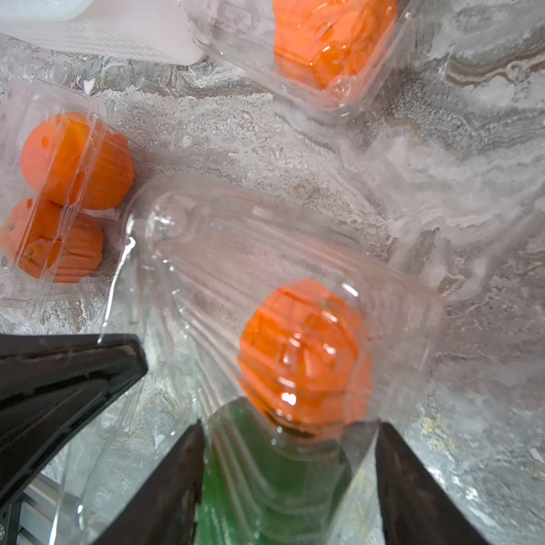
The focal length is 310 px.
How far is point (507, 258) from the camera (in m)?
0.155
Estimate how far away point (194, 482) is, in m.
0.086
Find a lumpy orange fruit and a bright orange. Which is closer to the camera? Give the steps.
Lumpy orange fruit: pixel (329, 35), depth ≈ 15.2 cm
Bright orange: pixel (56, 142), depth ≈ 22.3 cm
Depths: 15.2 < 22.3
Answer: lumpy orange fruit
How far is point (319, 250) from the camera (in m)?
0.199
